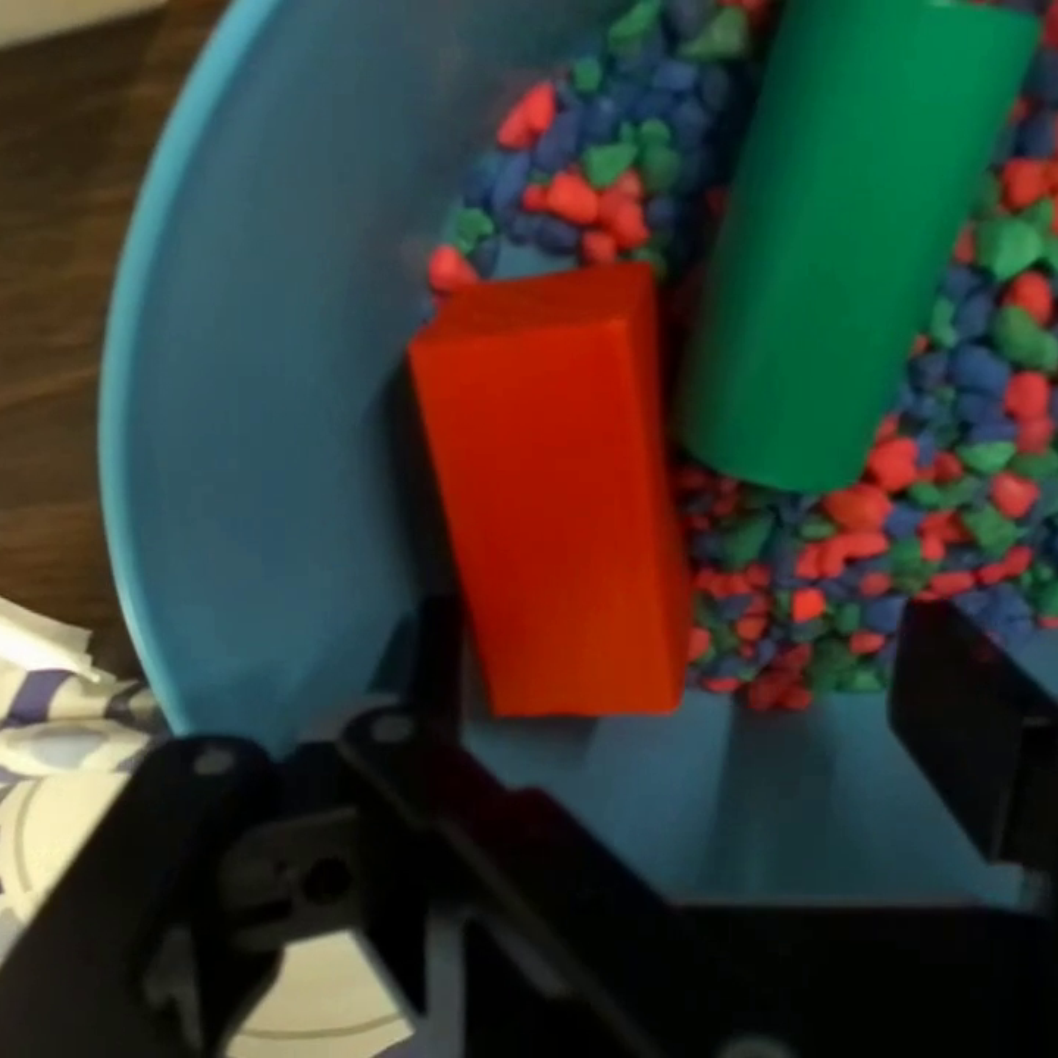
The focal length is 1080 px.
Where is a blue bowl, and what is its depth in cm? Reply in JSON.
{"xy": [274, 538], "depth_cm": 14.2}
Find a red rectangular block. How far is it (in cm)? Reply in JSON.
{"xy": [535, 350], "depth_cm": 13.5}
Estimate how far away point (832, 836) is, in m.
0.180
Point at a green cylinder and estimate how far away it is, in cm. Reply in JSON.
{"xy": [894, 71], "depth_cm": 12.2}
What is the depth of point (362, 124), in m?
0.121
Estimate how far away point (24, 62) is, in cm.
15.9
